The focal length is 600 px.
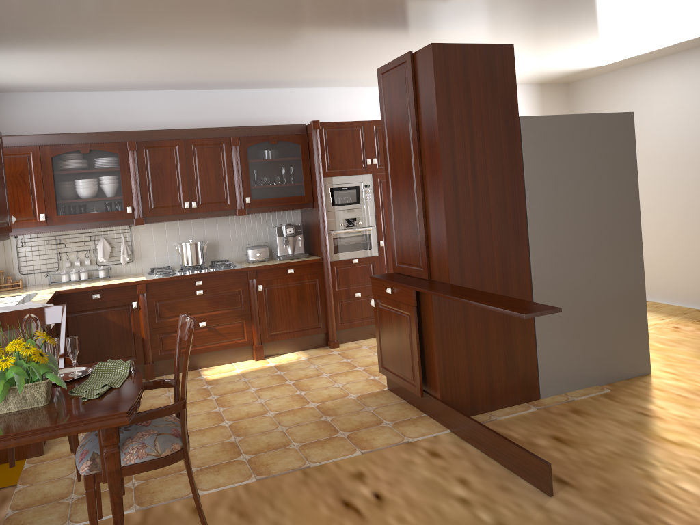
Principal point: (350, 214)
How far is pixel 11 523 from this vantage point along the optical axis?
2.75 metres

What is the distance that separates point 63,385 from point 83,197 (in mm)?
3142

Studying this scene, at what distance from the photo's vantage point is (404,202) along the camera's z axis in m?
3.92

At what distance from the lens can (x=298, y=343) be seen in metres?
5.39

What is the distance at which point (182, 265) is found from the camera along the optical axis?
523 cm

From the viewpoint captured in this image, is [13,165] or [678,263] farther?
[678,263]

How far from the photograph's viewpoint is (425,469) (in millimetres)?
2963

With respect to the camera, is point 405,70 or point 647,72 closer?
point 405,70

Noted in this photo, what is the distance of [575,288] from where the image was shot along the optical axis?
384 centimetres

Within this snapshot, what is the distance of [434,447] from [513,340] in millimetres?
851

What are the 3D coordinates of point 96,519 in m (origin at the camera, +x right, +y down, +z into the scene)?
(-0.85, 1.02, 2.03)

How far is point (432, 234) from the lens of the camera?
12.0ft

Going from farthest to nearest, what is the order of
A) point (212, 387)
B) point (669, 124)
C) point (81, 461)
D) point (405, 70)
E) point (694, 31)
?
point (669, 124) → point (694, 31) → point (212, 387) → point (405, 70) → point (81, 461)

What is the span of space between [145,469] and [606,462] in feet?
6.91

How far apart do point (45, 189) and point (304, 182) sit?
6.95 feet

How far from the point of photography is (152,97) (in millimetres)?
5468

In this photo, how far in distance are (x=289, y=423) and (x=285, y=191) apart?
231 centimetres

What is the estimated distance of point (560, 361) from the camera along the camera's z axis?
3796 millimetres

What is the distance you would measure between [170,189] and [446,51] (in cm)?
271

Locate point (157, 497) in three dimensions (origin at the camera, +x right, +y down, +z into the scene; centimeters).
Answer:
(-92, 135, 289)

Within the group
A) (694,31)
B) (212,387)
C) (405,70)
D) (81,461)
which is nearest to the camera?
(81,461)

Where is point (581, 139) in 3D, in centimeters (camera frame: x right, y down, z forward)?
(147, -48, 385)

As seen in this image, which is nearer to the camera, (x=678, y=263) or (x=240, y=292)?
(x=240, y=292)
